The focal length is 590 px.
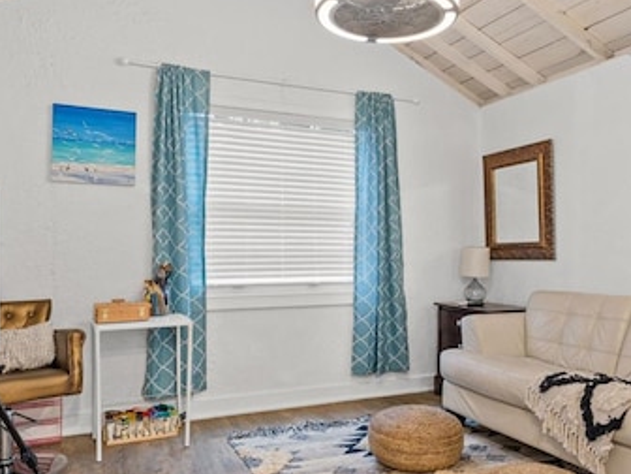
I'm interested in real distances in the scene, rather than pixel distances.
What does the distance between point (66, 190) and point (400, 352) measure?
260 cm

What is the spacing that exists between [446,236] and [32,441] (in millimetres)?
3281

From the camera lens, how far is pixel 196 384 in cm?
398

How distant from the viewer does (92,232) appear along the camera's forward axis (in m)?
3.93

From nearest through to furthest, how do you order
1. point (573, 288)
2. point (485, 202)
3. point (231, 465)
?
point (231, 465)
point (573, 288)
point (485, 202)

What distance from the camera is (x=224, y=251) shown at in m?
4.25

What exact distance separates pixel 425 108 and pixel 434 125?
157mm

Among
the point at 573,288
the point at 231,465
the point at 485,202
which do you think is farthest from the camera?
the point at 485,202

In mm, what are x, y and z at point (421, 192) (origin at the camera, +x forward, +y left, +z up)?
(4789, -882, 356)

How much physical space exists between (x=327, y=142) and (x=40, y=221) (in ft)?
6.72

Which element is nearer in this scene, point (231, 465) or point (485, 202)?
point (231, 465)

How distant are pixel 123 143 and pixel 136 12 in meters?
0.90

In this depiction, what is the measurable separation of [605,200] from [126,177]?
3141 mm

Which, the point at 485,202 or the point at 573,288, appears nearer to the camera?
the point at 573,288

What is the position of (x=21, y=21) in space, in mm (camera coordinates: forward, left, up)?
(3898, 1790, 1312)

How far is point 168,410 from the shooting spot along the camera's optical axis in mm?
3765

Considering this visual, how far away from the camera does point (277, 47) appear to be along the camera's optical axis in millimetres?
4463

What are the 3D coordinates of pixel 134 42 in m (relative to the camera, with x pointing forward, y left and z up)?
(4.11, 1.18, 1.27)

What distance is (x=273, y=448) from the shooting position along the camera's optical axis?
3.35 meters

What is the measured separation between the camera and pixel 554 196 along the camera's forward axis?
414 centimetres

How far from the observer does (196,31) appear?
4.27m

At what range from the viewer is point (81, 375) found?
334cm

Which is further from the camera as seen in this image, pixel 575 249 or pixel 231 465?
pixel 575 249
